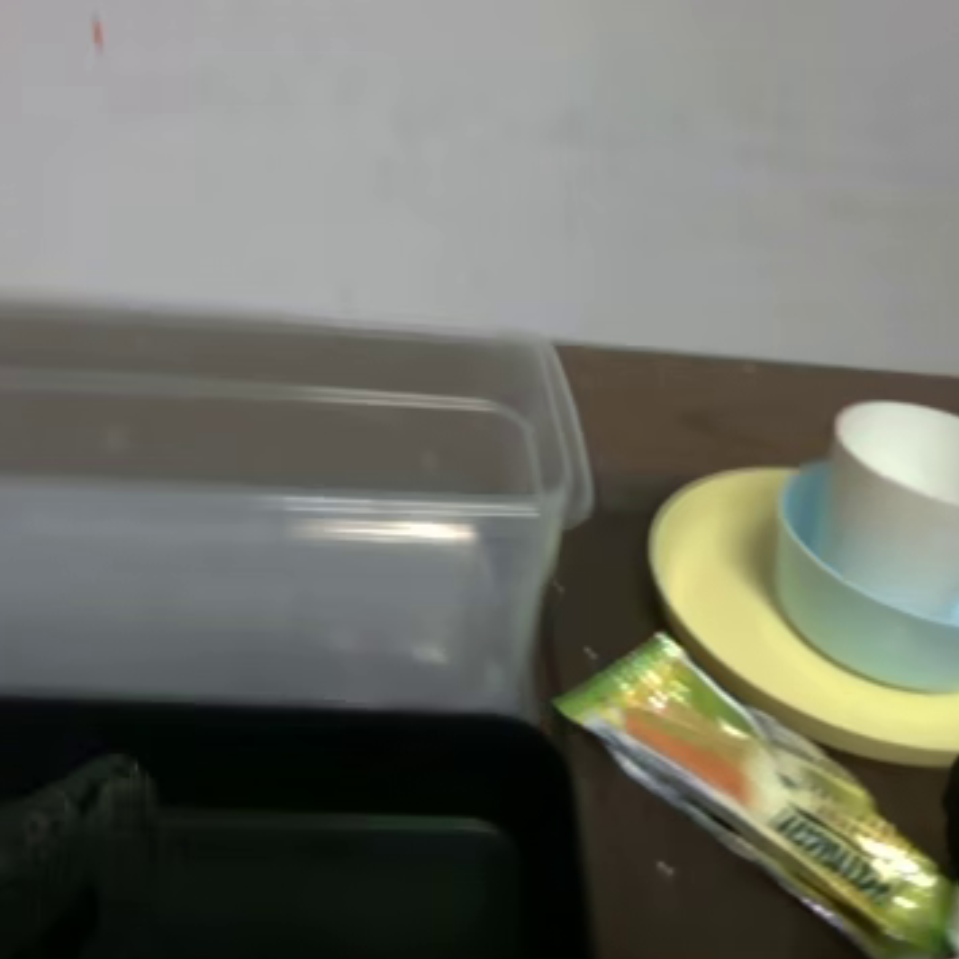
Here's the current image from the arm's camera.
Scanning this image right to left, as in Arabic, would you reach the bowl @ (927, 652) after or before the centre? Before.
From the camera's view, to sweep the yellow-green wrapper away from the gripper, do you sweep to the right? Yes.
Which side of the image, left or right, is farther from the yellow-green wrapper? Left.
